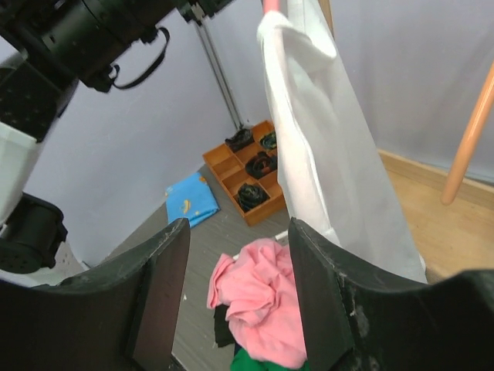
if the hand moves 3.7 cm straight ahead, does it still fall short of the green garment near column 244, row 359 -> No.
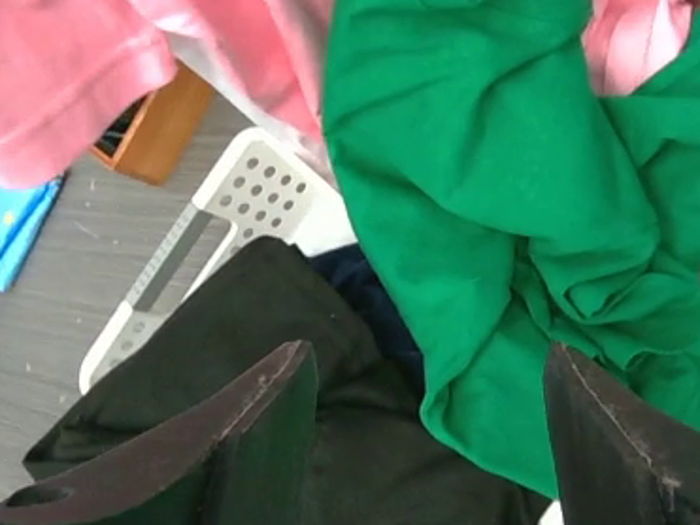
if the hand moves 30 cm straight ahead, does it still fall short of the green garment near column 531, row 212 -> No.
